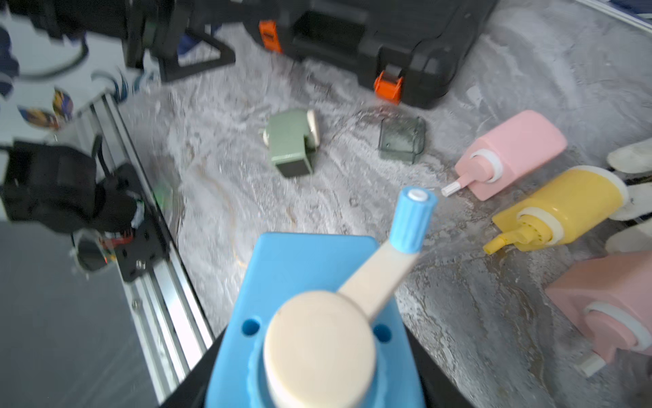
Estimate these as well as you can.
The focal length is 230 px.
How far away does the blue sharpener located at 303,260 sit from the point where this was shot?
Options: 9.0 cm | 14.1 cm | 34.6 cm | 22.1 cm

9.0 cm

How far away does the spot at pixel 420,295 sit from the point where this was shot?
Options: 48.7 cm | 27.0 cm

27.0 cm

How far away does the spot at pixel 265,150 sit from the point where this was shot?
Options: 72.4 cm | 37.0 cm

37.0 cm

